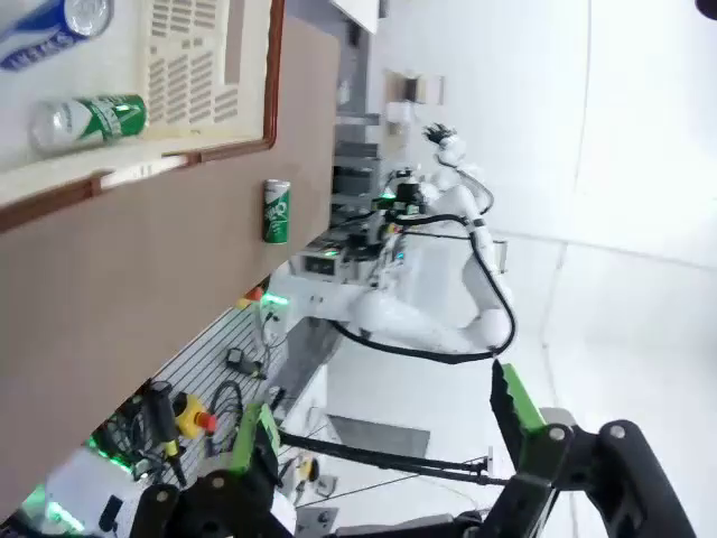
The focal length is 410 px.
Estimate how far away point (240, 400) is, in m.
1.127
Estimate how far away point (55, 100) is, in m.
0.307
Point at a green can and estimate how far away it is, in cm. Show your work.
Position in the image: (277, 191)
Edges: (276, 179), (276, 243)
Size in the image = 243 - 179 = 64 px
Real size ≈ 13.6 cm
Depth = focal length * real size / size in the image = 410 * 13.6 / 64 = 87.1 cm
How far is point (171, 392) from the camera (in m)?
0.801
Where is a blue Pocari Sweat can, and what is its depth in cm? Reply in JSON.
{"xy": [58, 25], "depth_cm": 19.0}
